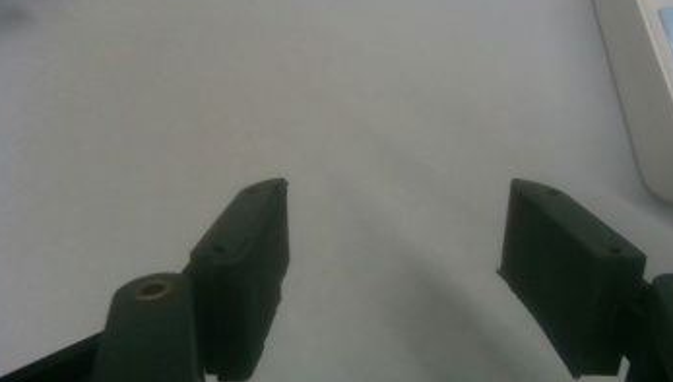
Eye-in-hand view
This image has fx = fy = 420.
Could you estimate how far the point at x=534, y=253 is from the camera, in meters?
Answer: 0.084 meters
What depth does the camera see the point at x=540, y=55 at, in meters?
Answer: 0.179 meters
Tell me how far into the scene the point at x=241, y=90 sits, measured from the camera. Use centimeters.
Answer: 19.3 centimeters
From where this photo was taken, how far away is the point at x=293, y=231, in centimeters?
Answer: 15.3 centimeters
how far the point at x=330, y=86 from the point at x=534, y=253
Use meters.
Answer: 0.126 meters
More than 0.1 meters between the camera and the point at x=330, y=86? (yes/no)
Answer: Yes
